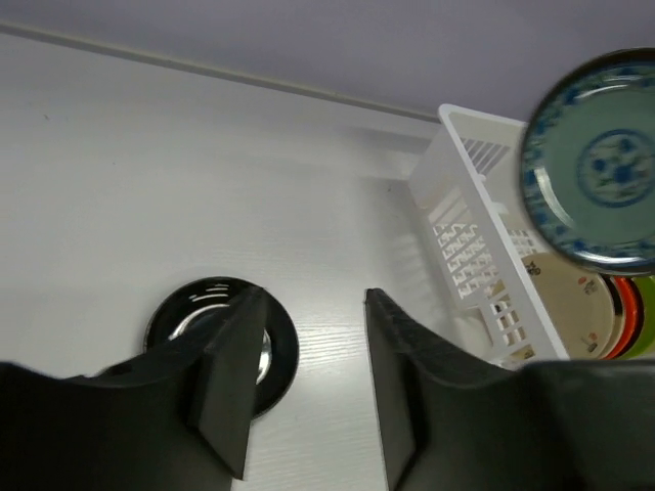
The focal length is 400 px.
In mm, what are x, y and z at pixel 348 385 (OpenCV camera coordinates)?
(19, 144, 430)

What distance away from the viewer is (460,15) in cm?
65.3

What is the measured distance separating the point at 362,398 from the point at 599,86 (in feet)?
1.135

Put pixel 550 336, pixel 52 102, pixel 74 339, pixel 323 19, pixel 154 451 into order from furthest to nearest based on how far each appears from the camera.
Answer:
pixel 323 19, pixel 52 102, pixel 550 336, pixel 74 339, pixel 154 451

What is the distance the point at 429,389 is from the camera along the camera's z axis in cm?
5.9

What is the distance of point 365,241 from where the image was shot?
21.38 inches

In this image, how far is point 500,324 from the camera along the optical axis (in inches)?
18.85

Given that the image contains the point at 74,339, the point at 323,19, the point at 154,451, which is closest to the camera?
the point at 154,451

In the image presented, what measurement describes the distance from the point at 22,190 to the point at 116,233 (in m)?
0.098

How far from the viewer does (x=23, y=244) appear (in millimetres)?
371

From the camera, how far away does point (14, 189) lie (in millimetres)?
394

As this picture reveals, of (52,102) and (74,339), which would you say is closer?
(74,339)

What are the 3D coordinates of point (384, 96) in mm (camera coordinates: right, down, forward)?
(105, -301, 776)

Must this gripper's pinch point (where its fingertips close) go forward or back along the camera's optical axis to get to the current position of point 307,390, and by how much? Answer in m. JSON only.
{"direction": "forward", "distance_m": 0.260}

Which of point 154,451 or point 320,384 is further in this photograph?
point 320,384

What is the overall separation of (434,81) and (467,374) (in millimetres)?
801

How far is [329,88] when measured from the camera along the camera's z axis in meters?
0.733

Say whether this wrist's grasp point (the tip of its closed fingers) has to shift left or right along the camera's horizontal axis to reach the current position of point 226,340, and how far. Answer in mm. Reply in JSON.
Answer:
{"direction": "left", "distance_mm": 19}

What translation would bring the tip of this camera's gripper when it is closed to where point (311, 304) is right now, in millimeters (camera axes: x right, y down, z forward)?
(-16, 45, 312)

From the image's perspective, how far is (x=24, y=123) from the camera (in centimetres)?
43.4

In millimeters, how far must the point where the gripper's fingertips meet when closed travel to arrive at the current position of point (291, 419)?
283

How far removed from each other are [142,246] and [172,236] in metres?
0.032

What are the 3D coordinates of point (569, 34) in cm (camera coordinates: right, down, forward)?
(43.8, -39.7, 72.5)

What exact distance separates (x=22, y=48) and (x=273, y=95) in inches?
12.72

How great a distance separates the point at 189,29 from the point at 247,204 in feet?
0.995

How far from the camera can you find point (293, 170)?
0.558 metres

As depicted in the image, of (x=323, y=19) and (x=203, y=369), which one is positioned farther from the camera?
(x=323, y=19)
